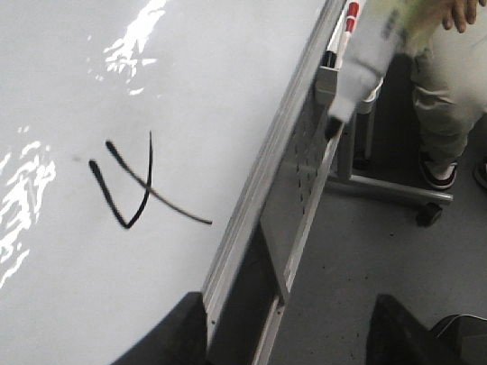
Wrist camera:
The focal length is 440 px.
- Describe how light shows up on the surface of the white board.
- Bright, wavy glare reflects off the glossy surface along the left and upper parts of the board.
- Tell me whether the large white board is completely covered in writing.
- No, the board is mostly blank with only a few strokes on it.
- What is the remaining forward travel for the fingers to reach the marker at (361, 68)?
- 4.9 centimeters.
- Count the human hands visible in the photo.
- One human hand is visible, partly in view at the upper right.
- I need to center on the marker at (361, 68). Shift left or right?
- Right.
